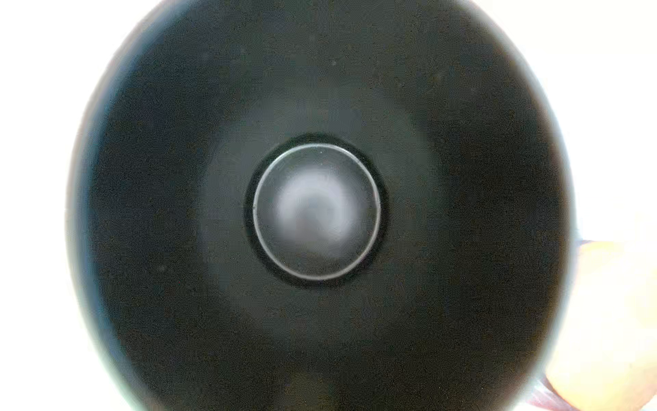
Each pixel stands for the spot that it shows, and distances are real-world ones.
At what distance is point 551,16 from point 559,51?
0.087 ft

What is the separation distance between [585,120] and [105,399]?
376 millimetres

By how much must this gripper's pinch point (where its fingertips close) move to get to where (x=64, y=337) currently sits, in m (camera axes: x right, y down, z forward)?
(-0.154, 0.027, 0.046)

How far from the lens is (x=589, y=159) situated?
6.86 inches

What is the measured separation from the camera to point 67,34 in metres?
0.150

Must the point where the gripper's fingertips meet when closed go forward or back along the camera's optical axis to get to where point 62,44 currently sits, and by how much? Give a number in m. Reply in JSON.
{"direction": "forward", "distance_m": 0.055}

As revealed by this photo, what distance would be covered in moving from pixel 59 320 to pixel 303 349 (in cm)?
15.3

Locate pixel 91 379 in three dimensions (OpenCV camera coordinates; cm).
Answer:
(-13.8, 10.1, 14.0)

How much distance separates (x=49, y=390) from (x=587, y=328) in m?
0.342

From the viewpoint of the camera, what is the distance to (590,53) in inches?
7.07

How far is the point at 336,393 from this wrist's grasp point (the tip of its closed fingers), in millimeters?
35

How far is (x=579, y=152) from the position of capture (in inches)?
6.85

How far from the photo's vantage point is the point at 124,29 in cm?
15.3

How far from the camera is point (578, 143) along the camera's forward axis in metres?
0.174

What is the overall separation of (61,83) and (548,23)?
0.349 metres

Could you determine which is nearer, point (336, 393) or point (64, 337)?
point (336, 393)

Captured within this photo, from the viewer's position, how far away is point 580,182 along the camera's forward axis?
17.3 centimetres

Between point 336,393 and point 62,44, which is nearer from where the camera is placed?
point 336,393

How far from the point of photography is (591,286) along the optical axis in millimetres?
156

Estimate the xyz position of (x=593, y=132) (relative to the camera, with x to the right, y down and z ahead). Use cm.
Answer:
(20.9, -4.9, 17.6)

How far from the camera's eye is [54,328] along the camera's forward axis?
13.9 centimetres

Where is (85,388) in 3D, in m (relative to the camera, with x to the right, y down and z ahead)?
(-0.142, 0.106, 0.139)

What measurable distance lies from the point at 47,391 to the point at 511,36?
38.3 centimetres
